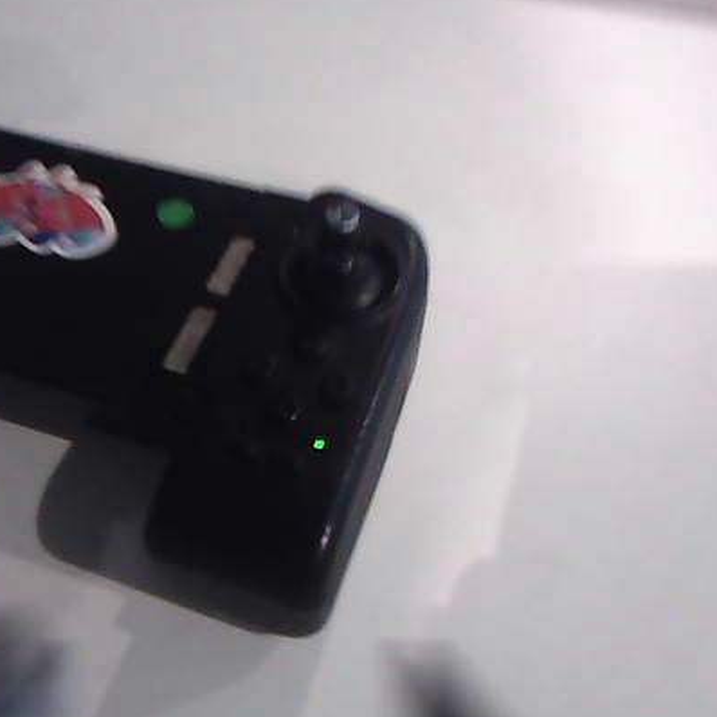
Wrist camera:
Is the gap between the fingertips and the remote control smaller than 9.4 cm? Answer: No
